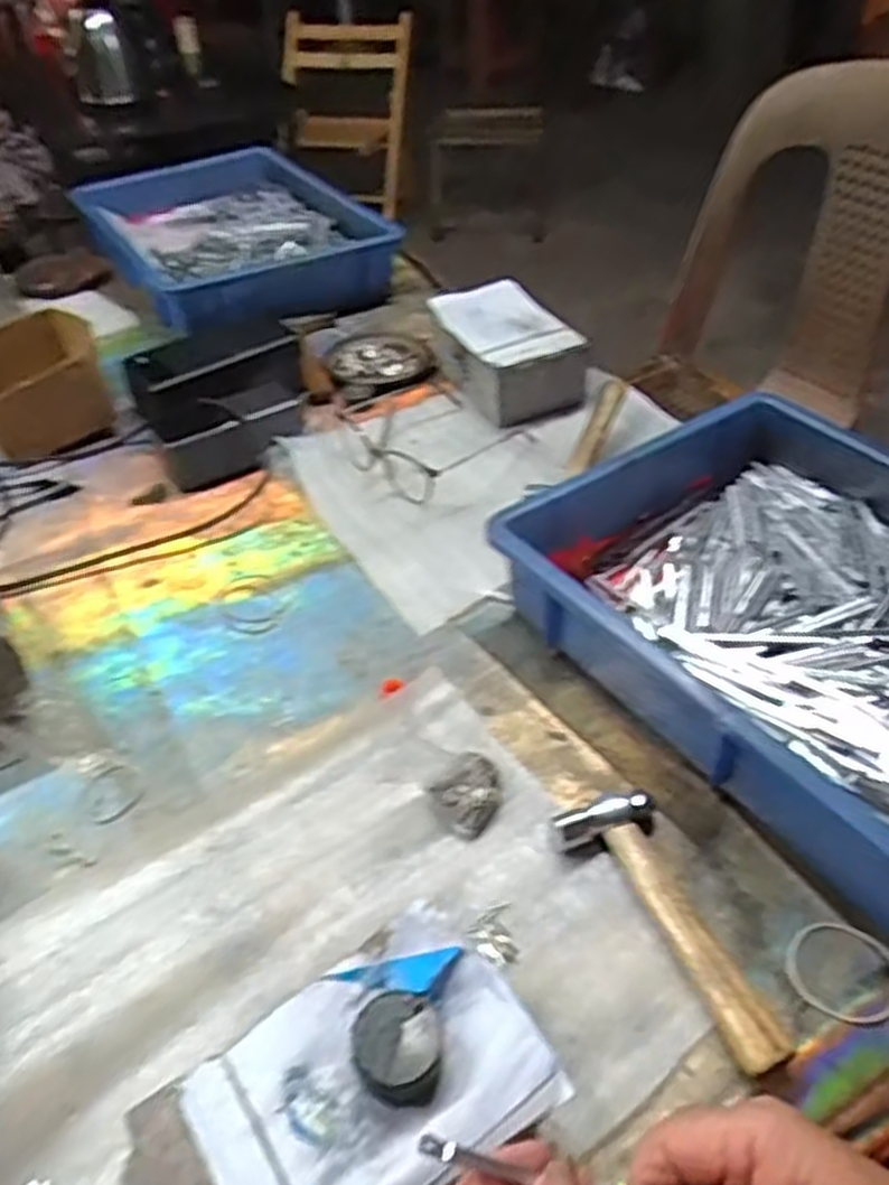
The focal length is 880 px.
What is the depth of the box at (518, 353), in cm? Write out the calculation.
Edges: (497, 280), (534, 421)
Physical size ≈ 14.4 cm
Size in the image = √((534 − 497)² + (421 − 280)²) = 146 px
Distance from the camera = focal length × physical size ÷ size in the image = 880 × 14.4 ÷ 146 = 86.8 cm
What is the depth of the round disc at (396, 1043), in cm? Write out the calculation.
Edges: (397, 991), (397, 1108)
Physical size ≈ 5.0 cm
Size in the image = 1108 − 991 = 117 px
Distance from the camera = focal length × physical size ÷ size in the image = 880 × 5.0 ÷ 117 = 37.6 cm
